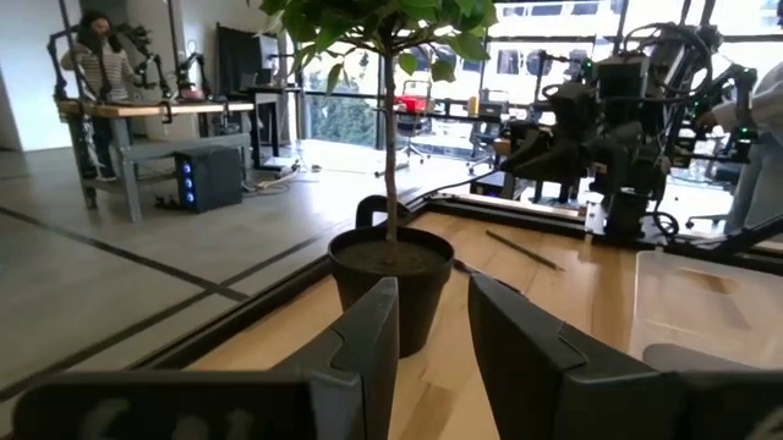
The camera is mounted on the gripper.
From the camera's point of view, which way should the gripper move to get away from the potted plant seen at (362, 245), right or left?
right
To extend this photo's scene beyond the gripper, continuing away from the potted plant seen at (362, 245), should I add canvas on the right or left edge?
right
